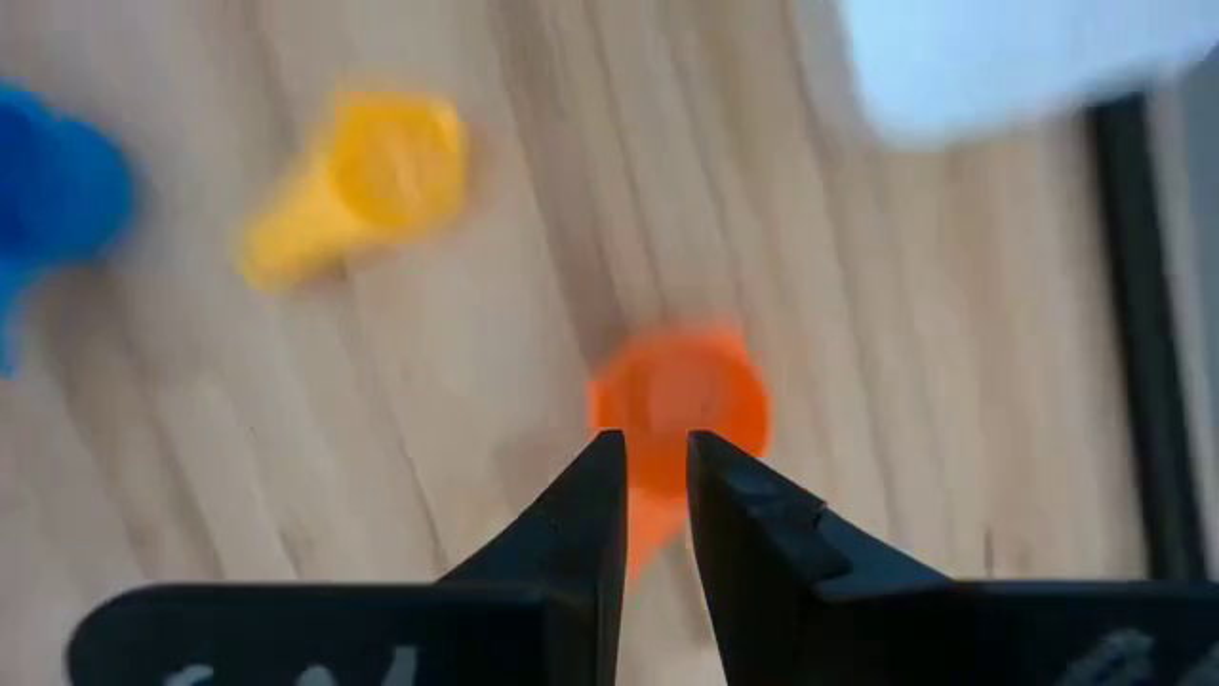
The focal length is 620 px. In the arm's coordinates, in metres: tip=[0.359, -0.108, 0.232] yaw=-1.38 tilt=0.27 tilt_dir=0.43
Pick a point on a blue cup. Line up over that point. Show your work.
Blue cup: pixel (65, 172)
Where the gripper would land: (651, 340)
Error right in the picture ≈ -0.287 m
Error up in the picture ≈ 0.084 m
Picture right, in the arm's axes = (cos(yaw), sin(yaw)) = (cos(-1.38), sin(-1.38)) = (0.190, -0.982)
Picture up, in the arm's axes = (-sin(yaw), cos(yaw)) = (0.982, 0.190)
Move = error right · picture right + error up · picture up = -0.287 · (0.190, -0.982) + 0.084 · (0.982, 0.190) = (0.028, 0.298) m
Target = tip + move = (0.359, -0.108) + (0.028, 0.298) = (0.387, 0.190) m
Distance to move = √(0.028² + 0.298²) = 0.299 m
Lined up already (within 0.02 m)? 0.299 ≥ 0.02, so no
